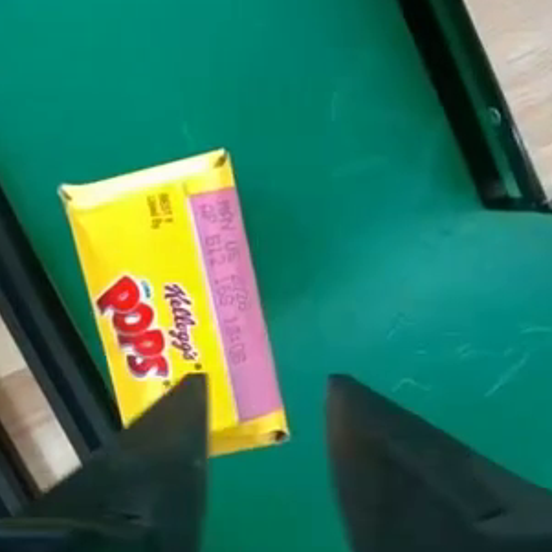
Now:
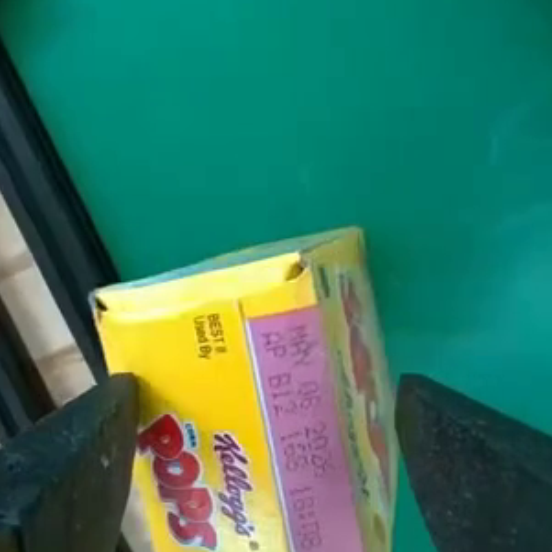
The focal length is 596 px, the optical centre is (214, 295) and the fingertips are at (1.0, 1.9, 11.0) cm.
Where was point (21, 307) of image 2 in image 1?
out of view
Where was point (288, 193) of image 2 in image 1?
[172, 142]
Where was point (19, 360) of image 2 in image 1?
out of view
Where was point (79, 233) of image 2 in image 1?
out of view
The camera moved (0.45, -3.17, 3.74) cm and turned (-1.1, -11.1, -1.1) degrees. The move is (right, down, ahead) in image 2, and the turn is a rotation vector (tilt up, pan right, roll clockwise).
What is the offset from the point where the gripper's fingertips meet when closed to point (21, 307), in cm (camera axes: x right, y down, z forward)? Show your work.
Match in image 1: out of view, so can't triangulate
Estimated depth ≈ 25.3 cm
Right of the camera = (x - centre x) × depth / focal length = (21 - 214) × 25.3 / 596 = -8.2 cm
Down from the camera = (y - centre y) × depth / focal length = (307 - 295) × 25.3 / 596 = 0.5 cm
From the fingertips = (right, down, depth) - fingertips = (-8.2, 0.5, 25.3) - (1.0, 1.9, 11.0) = (-9.2, -1.4, 14.3) cm
Would closing now pinch that exact spot? no
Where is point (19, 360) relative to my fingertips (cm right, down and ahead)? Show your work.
Match in image 1: out of view, so can't triangulate
Estimated depth ≈ 25.1 cm
Right of the camera = (x - centre x) × depth / focal length = (19 - 214) × 25.1 / 596 = -8.2 cm
Down from the camera = (y - centre y) × depth / focal length = (360 - 295) × 25.1 / 596 = 2.7 cm
From the fingertips = (right, down, depth) - fingertips = (-8.2, 2.7, 25.1) - (1.0, 1.9, 11.0) = (-9.2, 0.8, 14.1) cm
Would closing now pinch that exact spot? no
